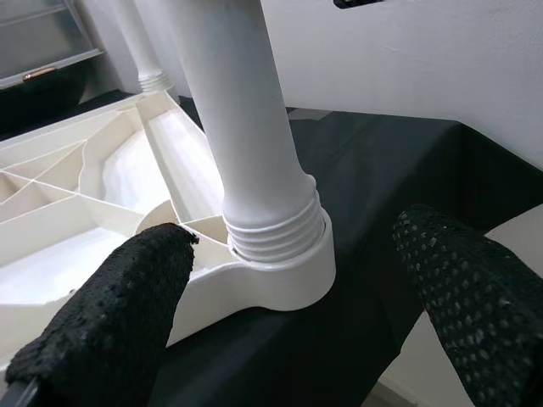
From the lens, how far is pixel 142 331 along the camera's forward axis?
0.225 feet

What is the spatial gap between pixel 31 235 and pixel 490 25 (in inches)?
15.38

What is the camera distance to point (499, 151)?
30.9 centimetres

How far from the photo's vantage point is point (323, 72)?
0.42 metres

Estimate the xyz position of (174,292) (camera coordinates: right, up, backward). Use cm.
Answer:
(-2.5, -2.2, -8.6)

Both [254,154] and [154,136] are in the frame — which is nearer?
[254,154]

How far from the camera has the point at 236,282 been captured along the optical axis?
0.17 metres

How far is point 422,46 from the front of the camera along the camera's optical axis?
12.38 inches

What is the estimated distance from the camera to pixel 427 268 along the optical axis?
0.276ft

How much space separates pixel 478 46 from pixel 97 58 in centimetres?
90.9

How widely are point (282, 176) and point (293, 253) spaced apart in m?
0.04

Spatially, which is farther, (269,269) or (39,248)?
(39,248)

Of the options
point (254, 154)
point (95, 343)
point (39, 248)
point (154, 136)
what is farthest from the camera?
point (154, 136)

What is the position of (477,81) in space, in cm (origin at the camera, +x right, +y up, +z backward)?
(17.0, 10.1, -29.3)

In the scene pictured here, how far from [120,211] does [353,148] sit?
0.21 metres

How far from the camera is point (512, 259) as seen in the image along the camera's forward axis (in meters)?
0.07

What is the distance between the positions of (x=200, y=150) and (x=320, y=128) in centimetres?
13.1

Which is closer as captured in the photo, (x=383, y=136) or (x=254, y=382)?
(x=254, y=382)

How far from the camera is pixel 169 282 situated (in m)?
0.08

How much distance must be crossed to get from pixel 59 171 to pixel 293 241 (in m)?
0.30

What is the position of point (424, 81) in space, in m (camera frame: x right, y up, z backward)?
(0.141, 0.113, -0.329)

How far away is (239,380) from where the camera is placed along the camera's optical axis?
0.16 metres

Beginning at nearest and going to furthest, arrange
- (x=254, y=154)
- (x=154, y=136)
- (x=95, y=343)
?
(x=95, y=343) → (x=254, y=154) → (x=154, y=136)
